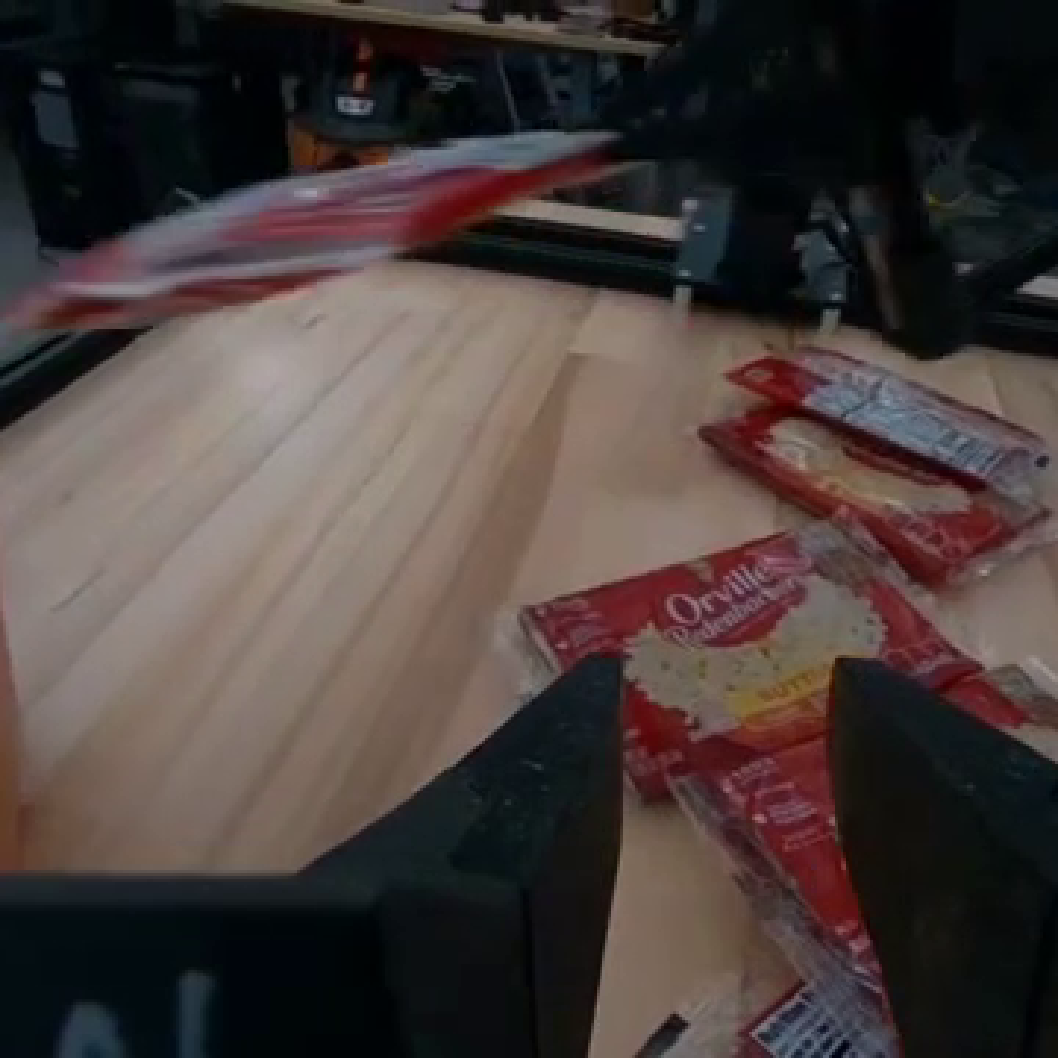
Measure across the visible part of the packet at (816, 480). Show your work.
Physical size ~ 17.7 cm
Edges: (701, 436), (1014, 556)
Size in pixels = sqrt((1014 - 701)**2 + (556 - 436)**2) = 335 px
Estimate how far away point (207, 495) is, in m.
0.448
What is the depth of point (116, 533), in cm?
41.7
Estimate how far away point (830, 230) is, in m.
0.711
